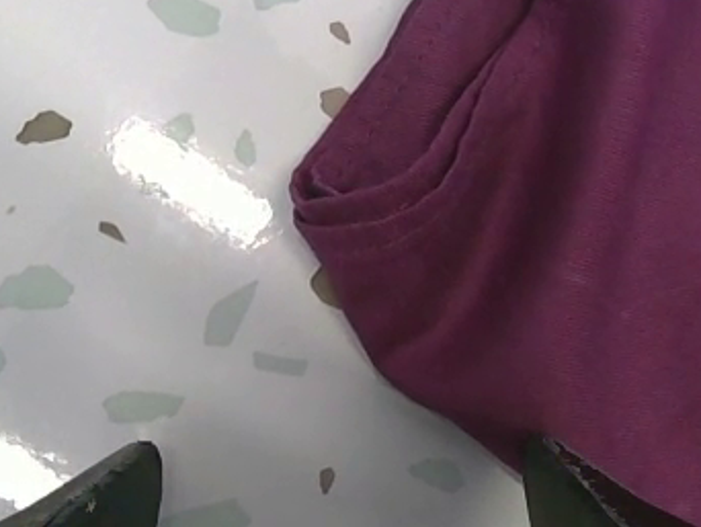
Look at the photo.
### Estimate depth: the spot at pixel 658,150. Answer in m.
~0.161 m

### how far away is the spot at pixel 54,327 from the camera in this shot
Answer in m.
~0.155 m

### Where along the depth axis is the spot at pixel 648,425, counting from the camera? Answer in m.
~0.161 m

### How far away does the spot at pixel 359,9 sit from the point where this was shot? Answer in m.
~0.165 m

